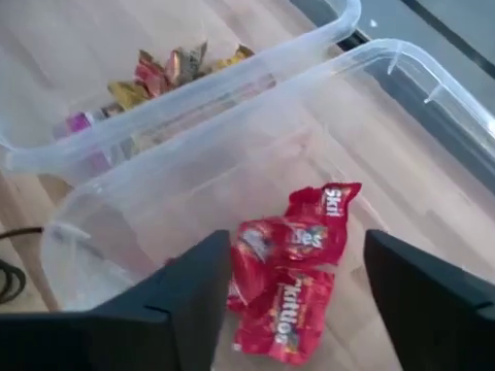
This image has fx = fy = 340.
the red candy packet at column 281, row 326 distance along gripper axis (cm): 12
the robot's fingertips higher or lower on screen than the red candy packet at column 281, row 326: higher
